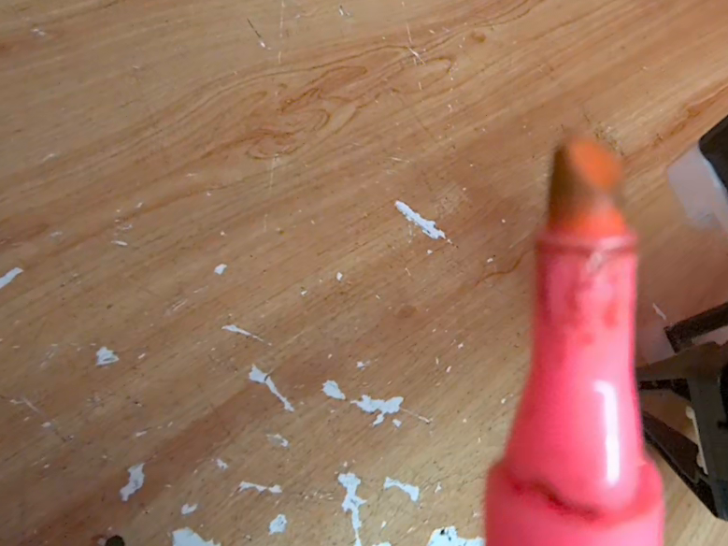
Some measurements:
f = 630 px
The distance from the camera to pixel (129, 194) comes out to 0.297 metres.
Measured from the camera, pixel (235, 498) is 0.250 metres away.
Relative to the camera, pixel (47, 324) sits at a depth of 0.269 metres.
